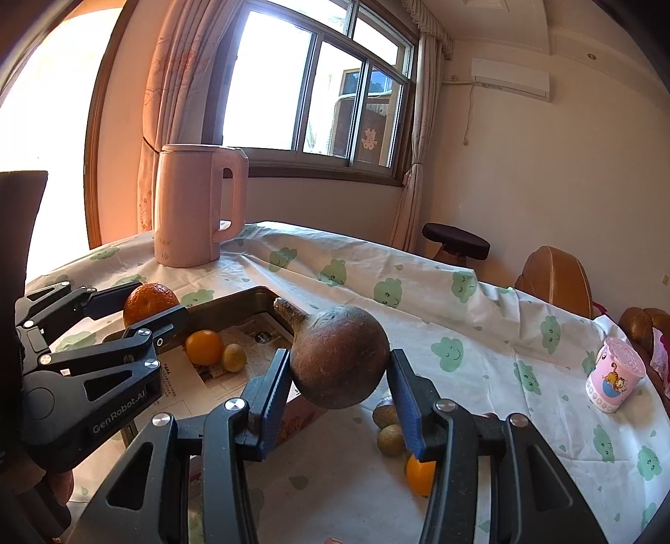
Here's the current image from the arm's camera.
To push the pink kettle closer to the brown fruit at column 340, row 346, which way in the camera image should the gripper shove it, left or right?
Right

Claim one: the brown fruit at column 340, row 346 is bigger than the pink kettle. Claim two: the pink kettle is bigger than the brown fruit at column 340, row 346. Which claim is true, claim two or claim one?
Claim two

Which way, left or right, would the pink kettle travel in the picture if someone kicked it straight away from the brown fruit at column 340, row 346?
Left

With +z pointing forward from the camera, does the pink kettle have the lesser z coordinate compared with the large orange at column 150, row 299?
No

If the camera focused exactly on the brown fruit at column 340, row 346, would the large orange at column 150, row 299 be blurred because it lies behind the focus or in front of the focus?
Behind the focus

If someone wrongly assumed the pink kettle and the brown fruit at column 340, row 346 were equally far from the camera, would they underestimate or overestimate how big the pink kettle is compared with the brown fruit at column 340, row 346?
Underestimate

